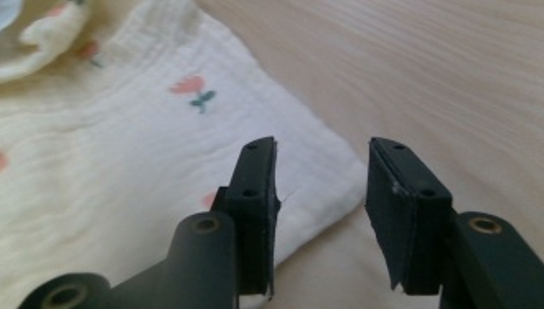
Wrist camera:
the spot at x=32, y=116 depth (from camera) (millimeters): 192
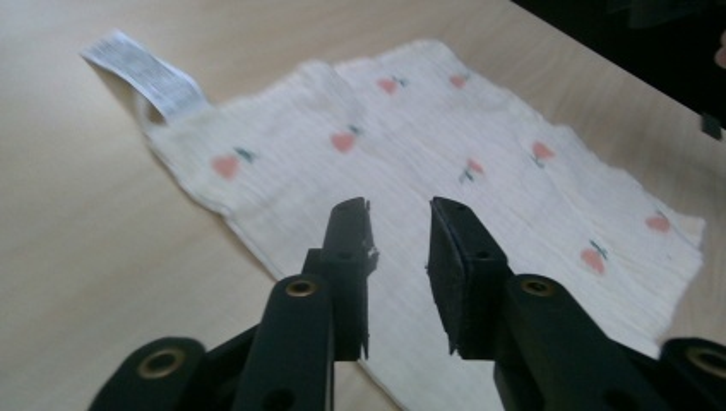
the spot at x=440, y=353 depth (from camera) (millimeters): 180
